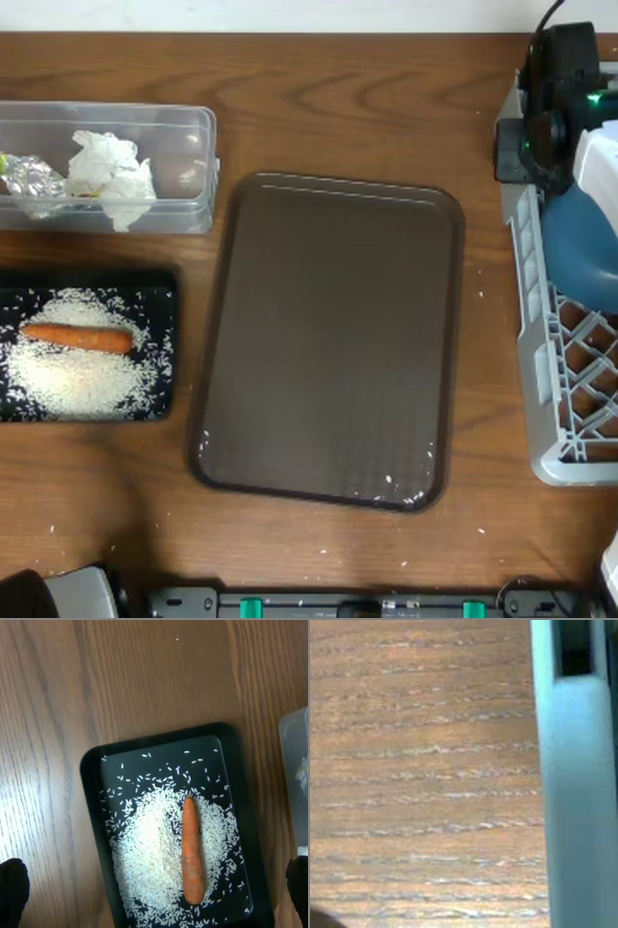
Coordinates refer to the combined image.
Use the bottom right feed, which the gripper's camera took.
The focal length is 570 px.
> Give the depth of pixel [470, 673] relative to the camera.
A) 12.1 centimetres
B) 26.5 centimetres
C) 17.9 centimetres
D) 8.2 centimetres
C) 17.9 centimetres
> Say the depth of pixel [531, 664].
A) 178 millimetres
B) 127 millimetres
A) 178 millimetres
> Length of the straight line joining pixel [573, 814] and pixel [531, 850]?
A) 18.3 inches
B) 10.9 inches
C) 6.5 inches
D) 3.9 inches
D) 3.9 inches
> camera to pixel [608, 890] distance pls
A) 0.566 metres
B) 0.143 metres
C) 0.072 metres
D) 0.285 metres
C) 0.072 metres
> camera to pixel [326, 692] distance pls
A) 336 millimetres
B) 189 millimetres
B) 189 millimetres
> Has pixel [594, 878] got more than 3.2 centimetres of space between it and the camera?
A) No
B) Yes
B) Yes
